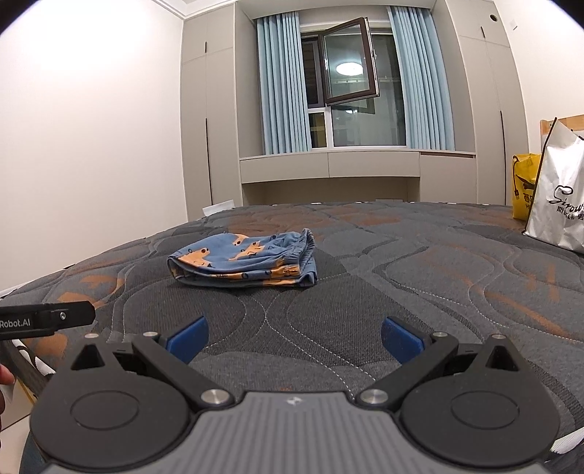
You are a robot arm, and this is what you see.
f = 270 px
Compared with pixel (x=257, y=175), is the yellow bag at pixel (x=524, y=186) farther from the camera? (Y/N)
N
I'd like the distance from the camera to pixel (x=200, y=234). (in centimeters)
Roughly 82.3 centimeters.
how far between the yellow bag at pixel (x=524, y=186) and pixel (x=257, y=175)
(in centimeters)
roughly 181.1 centimeters
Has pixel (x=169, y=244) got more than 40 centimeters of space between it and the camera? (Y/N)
Y
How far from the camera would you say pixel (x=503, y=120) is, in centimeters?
Close to 146.4 centimeters.
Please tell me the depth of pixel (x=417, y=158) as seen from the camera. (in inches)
I'd estimate 68.8 inches.
